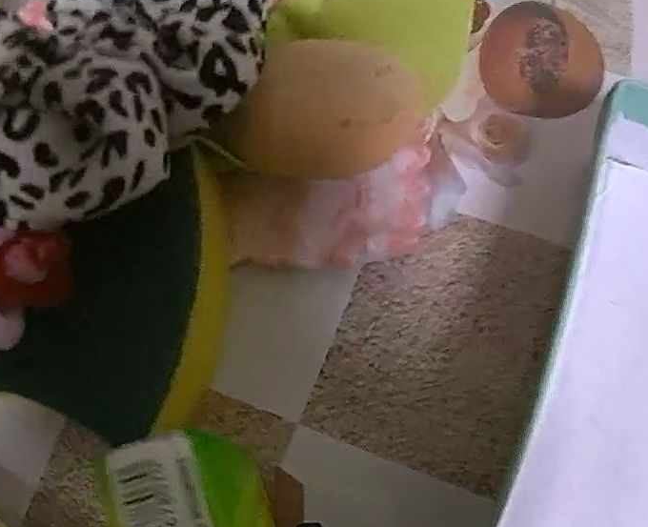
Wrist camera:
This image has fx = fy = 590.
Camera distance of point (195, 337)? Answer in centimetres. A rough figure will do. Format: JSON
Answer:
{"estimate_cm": 13}
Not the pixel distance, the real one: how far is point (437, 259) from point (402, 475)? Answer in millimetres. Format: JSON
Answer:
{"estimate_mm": 55}
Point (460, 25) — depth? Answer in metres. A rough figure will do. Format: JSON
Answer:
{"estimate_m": 0.14}
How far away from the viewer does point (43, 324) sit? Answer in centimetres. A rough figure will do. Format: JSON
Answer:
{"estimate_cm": 12}
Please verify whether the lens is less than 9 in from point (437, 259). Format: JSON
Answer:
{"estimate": true}
